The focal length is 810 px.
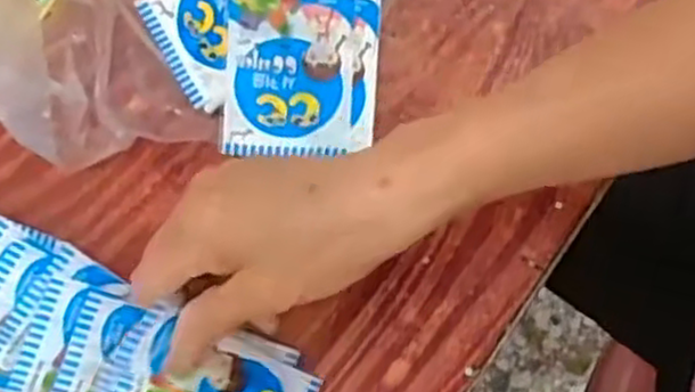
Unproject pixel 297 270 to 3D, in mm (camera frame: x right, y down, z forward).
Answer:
(-20, 30, 329)

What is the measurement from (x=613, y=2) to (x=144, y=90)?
264 millimetres

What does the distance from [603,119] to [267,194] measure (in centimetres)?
14.0

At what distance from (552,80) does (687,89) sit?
0.055 metres

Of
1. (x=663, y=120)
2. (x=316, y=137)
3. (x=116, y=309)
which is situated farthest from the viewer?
(x=316, y=137)

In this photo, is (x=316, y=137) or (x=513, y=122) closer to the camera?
(x=513, y=122)

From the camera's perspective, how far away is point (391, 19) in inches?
17.66

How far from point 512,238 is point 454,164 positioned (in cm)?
10.5

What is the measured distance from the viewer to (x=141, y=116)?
0.437m

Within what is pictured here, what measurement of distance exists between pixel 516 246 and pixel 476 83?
9.2cm

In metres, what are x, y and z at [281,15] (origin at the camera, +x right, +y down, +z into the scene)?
(-0.034, -0.096, 0.439)

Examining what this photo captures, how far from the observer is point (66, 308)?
38.5cm

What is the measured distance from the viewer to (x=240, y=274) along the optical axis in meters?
0.334

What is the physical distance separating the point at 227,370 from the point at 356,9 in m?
0.200

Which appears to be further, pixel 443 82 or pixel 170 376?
pixel 443 82

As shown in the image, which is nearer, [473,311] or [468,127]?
[468,127]

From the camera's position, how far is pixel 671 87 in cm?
31.8

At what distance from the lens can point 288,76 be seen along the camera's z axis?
43.6 centimetres

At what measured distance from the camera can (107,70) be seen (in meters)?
0.443

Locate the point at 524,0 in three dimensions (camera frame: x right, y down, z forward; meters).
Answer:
(0.100, -0.109, 0.449)

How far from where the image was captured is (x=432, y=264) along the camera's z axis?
0.414 meters

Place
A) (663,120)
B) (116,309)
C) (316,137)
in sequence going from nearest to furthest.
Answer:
(663,120)
(116,309)
(316,137)

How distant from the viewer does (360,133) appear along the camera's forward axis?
42.7cm
